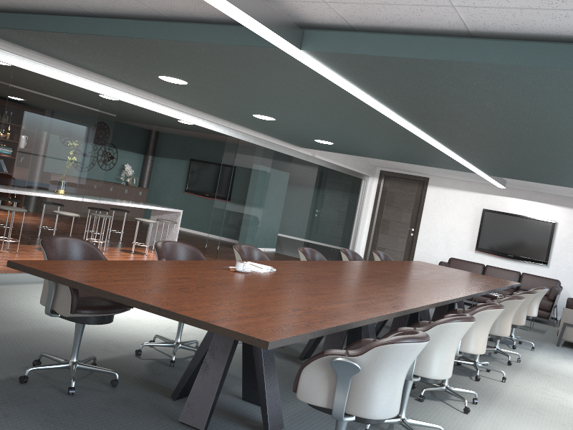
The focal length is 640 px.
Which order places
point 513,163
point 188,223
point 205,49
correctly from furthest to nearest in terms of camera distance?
point 188,223
point 513,163
point 205,49

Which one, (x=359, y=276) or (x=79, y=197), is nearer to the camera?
(x=359, y=276)

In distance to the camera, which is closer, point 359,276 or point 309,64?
point 309,64

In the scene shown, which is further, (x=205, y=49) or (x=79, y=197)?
(x=79, y=197)

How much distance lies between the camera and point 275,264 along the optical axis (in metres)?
4.84

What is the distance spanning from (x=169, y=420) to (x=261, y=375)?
51 centimetres

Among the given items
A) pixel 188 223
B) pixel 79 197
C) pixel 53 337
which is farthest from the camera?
pixel 188 223

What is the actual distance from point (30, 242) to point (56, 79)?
59.0 inches

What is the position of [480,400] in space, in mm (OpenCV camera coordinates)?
(1456, 1391, 4726)

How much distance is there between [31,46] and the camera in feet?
17.1

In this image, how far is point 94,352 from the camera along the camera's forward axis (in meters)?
4.17

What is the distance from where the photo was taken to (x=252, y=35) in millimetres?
3651

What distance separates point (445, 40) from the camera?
312cm

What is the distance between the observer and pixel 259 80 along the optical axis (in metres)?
4.70

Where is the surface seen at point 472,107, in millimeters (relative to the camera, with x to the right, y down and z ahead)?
(1229, -708, 4160)

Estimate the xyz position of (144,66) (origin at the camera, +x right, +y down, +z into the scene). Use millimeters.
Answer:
(-1129, -1182, 5075)

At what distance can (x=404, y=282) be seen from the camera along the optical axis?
17.4 ft

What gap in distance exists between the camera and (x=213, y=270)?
3.82 m

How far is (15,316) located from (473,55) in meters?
3.64

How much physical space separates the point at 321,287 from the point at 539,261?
855cm

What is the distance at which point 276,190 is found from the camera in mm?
9703

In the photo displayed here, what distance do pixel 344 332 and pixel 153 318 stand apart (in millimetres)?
1745

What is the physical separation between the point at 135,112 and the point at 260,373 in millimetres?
6775
